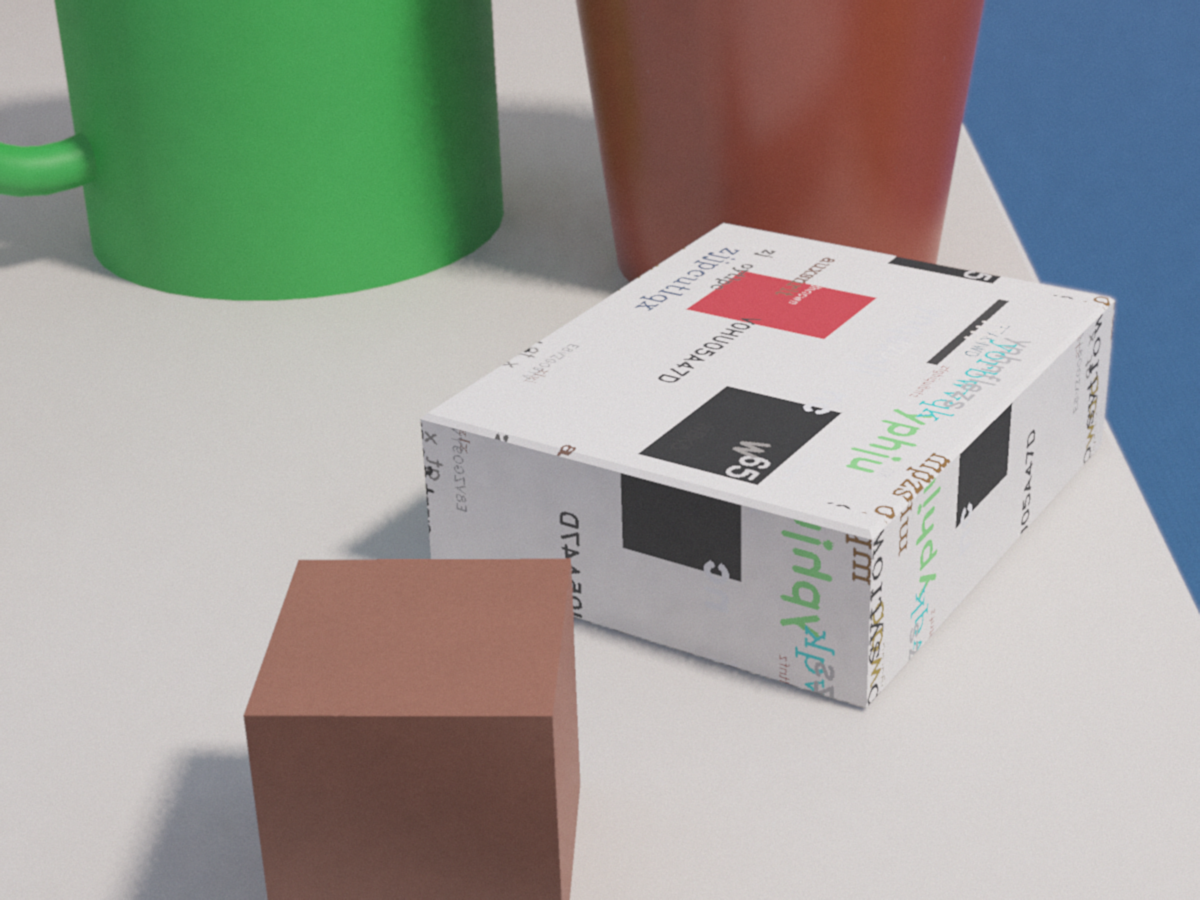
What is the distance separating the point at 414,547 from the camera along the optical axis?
310 mm

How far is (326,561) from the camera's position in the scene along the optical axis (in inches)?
9.50

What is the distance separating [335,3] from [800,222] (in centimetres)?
9.5

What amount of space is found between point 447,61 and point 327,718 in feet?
0.691

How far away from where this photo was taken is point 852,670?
265 mm

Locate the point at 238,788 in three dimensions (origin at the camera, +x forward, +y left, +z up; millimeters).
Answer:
(256, 46, -43)

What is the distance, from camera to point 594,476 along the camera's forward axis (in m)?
0.276

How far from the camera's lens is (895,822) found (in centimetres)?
24.6

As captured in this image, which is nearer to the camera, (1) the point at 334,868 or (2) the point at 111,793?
(1) the point at 334,868

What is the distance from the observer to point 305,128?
1.259ft

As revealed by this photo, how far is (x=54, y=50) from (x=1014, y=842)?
1.348 ft

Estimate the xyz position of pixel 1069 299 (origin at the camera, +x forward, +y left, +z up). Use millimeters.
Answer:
(319, -74, 24)

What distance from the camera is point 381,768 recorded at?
0.707 ft

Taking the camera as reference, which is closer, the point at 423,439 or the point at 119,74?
the point at 423,439

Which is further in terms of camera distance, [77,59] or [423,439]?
[77,59]

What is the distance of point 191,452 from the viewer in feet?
1.118

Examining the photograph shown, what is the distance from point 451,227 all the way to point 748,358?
4.84 inches
